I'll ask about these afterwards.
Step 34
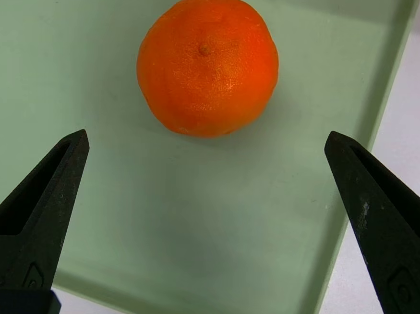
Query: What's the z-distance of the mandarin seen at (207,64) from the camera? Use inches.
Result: 5.4 inches
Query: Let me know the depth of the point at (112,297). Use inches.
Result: 8.6 inches
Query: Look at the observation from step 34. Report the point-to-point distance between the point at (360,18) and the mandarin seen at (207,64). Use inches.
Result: 4.8 inches
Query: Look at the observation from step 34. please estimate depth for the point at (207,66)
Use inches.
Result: 5.5 inches
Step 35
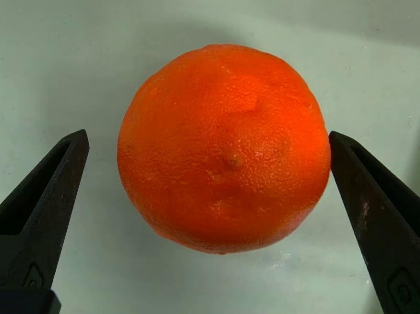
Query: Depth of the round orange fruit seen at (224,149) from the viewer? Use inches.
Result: 3.3 inches
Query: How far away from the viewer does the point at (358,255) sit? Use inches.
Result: 6.7 inches
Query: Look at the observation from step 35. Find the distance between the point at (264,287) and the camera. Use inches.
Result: 6.7 inches
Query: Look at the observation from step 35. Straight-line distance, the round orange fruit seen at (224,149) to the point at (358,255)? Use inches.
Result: 4.9 inches
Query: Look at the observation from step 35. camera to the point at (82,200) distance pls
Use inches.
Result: 6.2 inches
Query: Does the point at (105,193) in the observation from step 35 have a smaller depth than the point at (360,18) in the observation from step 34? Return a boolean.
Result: True
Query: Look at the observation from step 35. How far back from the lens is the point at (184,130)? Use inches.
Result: 3.4 inches
